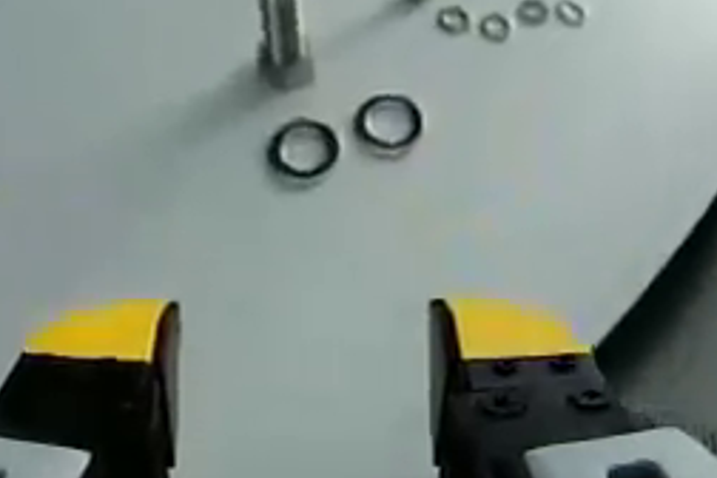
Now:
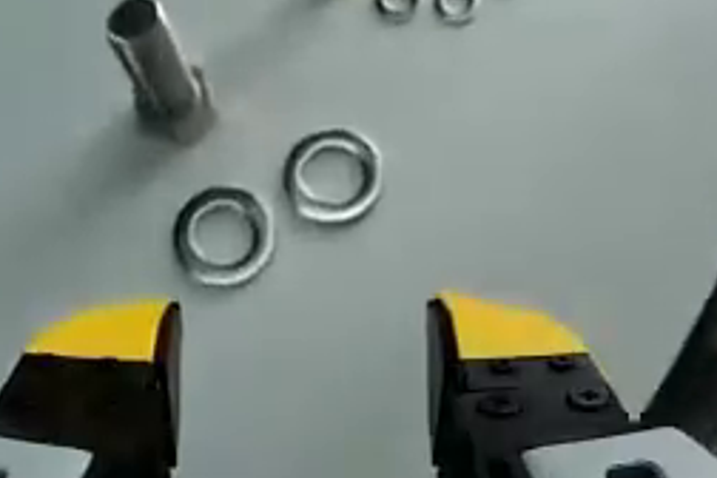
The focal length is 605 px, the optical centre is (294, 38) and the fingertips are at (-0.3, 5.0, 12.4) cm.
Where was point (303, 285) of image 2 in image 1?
[360, 194]
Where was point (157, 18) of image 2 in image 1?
out of view
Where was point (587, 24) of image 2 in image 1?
[594, 58]
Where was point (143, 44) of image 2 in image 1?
out of view
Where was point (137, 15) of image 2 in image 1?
out of view
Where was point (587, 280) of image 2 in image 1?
[559, 245]
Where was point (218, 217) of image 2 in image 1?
[305, 138]
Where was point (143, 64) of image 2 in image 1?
[279, 12]
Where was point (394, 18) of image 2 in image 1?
[449, 30]
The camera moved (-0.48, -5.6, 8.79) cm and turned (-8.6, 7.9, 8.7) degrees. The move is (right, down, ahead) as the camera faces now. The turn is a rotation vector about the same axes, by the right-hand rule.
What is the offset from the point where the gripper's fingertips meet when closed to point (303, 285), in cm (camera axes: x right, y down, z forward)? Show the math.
In image 1: (360, 194)
Lens distortion: large, but it has little effect on this depth
With the camera's turn undone = (360, 194) rotated by (8.6, -7.9, -8.7) degrees = (291, 94)
Shift in y = 94 - 285 = -191 px
Pixels from centre = 94 - 38 = 56 px
Depth = (focal length * move down - pixels from centre * move ahead) / shift = (605 * (-5.6) - 56 * 8.79) / (-191) = (-3388 - 492.24) / (-191) = -3880.24 / (-191) = 20.3 cm
Right of the camera ~ 0.3 cm
Down from the camera ~ 8.8 cm
Offset = (right, down, depth) - fingertips = (0.3, 8.8, 20.3) - (-0.3, 5.0, 12.4) = (0.6, 3.8, 7.9) cm
Between the fingers? no
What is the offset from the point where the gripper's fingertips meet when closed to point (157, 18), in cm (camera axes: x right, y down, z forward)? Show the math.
In image 1: out of view, so can't triangulate
Depth by eye ~ 17.3 cm
Right of the camera = (x - centre x) * depth / focal length = (157 - 294) * 17.3 / 605 = -3.9 cm
Down from the camera = (y - centre y) * depth / focal length = (18 - 38) * 17.3 / 605 = -0.6 cm
Offset = (right, down, depth) - fingertips = (-3.9, -0.6, 17.3) - (-0.3, 5.0, 12.4) = (-3.6, -5.6, 4.9) cm
Between the fingers? no
